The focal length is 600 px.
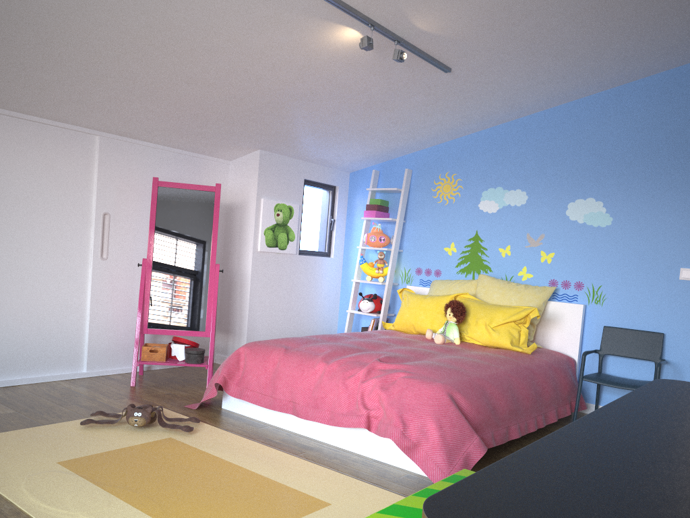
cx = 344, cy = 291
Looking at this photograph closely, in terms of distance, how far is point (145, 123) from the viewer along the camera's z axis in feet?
13.6

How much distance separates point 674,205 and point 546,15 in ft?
5.62

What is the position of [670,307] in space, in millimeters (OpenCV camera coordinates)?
(2249, 111, 4120)

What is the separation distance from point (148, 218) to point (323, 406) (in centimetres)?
231

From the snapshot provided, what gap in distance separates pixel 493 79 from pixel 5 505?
143 inches

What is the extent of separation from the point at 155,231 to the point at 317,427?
2.00 meters

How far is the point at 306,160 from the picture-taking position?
5.33 metres

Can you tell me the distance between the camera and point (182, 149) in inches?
187

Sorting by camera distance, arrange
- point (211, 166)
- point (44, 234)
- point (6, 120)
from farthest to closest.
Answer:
1. point (211, 166)
2. point (44, 234)
3. point (6, 120)

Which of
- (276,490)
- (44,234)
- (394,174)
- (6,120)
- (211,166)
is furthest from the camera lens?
(394,174)

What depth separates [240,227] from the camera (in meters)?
5.06

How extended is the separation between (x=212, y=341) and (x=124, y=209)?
1188 millimetres

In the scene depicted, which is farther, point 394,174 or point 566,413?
point 394,174

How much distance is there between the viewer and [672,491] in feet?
2.49

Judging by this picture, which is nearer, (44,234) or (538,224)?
(44,234)

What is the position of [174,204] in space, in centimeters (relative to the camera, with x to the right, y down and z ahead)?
(-125, -64, 437)

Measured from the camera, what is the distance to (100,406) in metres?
3.61

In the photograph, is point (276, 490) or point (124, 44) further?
point (124, 44)

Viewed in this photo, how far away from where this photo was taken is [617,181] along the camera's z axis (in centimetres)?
434

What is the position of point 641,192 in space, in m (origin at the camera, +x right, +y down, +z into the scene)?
(2.10, -0.70, 4.24)

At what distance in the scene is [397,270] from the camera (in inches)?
217

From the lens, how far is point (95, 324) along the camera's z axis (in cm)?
434

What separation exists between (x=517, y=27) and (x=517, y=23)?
0.13 feet
